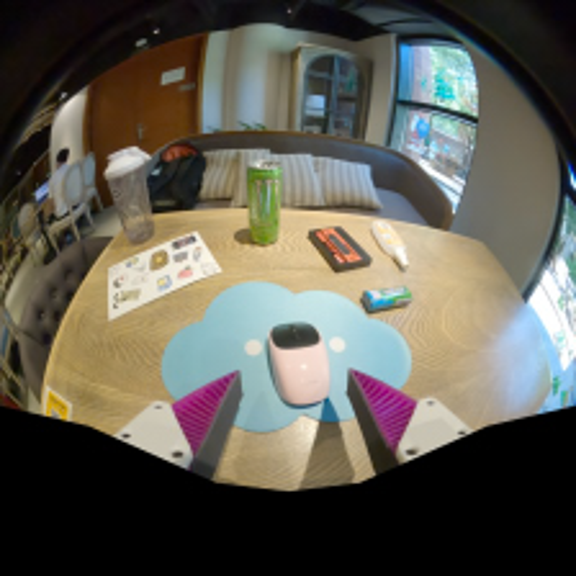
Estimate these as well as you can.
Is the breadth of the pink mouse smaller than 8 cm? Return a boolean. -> true
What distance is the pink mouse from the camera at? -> It's roughly 22.5 cm from the lens.
